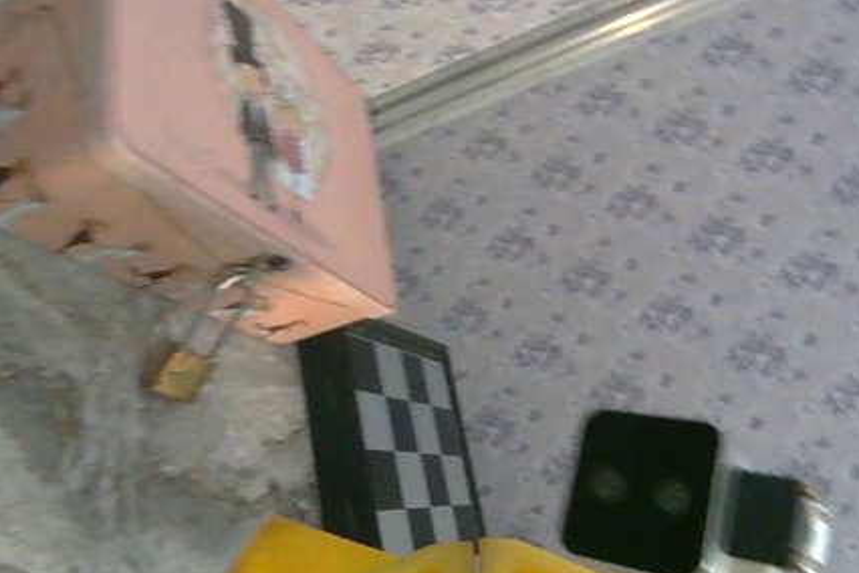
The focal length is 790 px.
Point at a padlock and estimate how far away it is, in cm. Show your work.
Pixel: (188, 364)
Opposite edges: (167, 397), (257, 265)
Apparent size = sqrt((257 - 167)^2 + (397 - 265)^2) = 160 px
Physical size: about 8.2 cm
Depth = focal length * physical size / apparent size = 790 * 8.2 / 160 = 40.5 cm
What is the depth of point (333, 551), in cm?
16.5
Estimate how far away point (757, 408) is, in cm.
68.7
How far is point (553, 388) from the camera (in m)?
0.76
